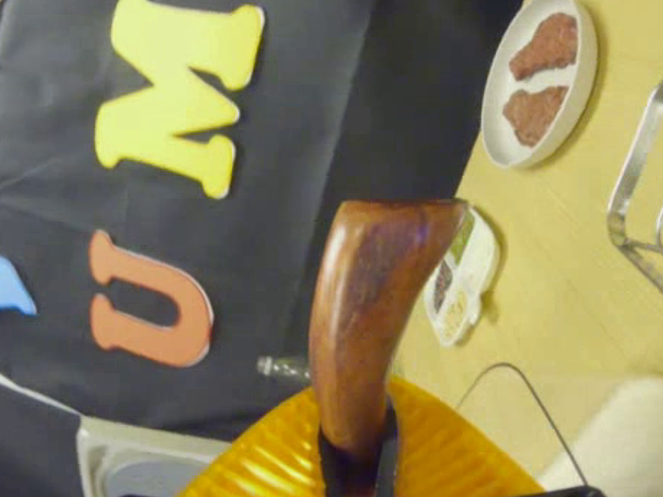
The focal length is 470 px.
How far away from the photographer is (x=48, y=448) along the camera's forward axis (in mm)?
881

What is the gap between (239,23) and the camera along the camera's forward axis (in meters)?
0.653

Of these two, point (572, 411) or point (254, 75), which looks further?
point (254, 75)

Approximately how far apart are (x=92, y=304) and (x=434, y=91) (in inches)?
32.43

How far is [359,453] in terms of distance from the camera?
0.351ft

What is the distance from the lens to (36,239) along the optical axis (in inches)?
33.68

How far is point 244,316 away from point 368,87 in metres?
0.529

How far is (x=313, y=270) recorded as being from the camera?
85.2 cm

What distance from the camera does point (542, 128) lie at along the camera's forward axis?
405 millimetres

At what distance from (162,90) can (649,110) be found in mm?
741

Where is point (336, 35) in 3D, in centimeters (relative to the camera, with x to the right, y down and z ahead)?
(0.5, -37.0, 64.2)

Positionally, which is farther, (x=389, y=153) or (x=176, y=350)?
(x=176, y=350)

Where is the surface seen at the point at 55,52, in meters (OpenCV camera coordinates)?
(-0.551, -0.412, 0.710)

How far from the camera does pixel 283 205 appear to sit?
0.800m

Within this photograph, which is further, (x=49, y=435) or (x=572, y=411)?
(x=49, y=435)

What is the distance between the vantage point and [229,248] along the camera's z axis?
0.853 meters

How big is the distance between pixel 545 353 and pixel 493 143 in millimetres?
277

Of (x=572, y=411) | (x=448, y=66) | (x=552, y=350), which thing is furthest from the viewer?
(x=448, y=66)

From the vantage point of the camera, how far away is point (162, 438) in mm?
415

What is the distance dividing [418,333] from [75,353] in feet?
2.405

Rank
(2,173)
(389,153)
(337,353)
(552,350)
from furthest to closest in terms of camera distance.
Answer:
(2,173) → (389,153) → (552,350) → (337,353)

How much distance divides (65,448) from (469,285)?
3.343 ft

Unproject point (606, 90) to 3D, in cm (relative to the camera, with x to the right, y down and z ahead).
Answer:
(23.1, -14.5, 31.7)
